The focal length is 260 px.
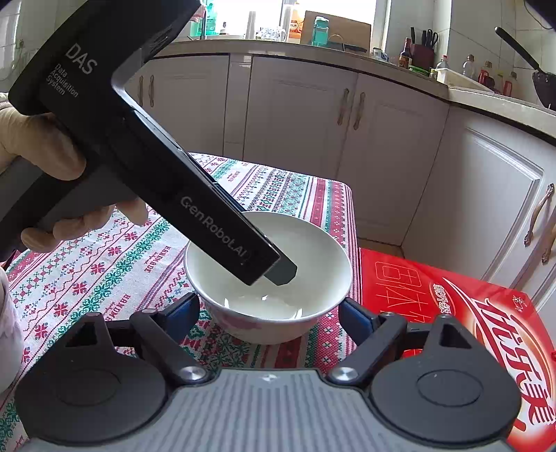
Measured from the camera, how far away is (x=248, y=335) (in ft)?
0.446

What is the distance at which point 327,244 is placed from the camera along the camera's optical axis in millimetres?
180

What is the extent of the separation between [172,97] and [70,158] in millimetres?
1038

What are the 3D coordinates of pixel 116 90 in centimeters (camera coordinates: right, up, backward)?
(-5.8, 5.7, -7.4)

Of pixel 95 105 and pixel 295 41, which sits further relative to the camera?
pixel 295 41

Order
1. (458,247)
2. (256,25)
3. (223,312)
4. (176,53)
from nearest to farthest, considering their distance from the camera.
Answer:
1. (223,312)
2. (458,247)
3. (176,53)
4. (256,25)

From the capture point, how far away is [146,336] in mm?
74

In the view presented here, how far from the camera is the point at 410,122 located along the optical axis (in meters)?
0.787

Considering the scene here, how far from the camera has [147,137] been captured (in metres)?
0.072

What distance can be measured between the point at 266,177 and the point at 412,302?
286mm

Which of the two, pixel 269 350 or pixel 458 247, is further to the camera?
pixel 458 247

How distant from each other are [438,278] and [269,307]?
227mm

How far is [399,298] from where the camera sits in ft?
0.778

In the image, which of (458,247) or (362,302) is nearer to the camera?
(362,302)

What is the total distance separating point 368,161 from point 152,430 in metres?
1.025

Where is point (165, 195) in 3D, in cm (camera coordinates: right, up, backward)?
(-3.4, 1.4, -8.0)

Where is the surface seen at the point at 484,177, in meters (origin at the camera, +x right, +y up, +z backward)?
(0.594, 0.169, -0.514)

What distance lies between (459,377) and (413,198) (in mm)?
1081

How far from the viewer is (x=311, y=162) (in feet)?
3.183

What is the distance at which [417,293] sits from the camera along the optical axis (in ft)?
0.797

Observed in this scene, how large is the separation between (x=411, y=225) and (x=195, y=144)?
0.994 m

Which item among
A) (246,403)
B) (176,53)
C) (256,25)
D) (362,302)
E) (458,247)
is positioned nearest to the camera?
(246,403)

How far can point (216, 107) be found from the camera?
905 mm
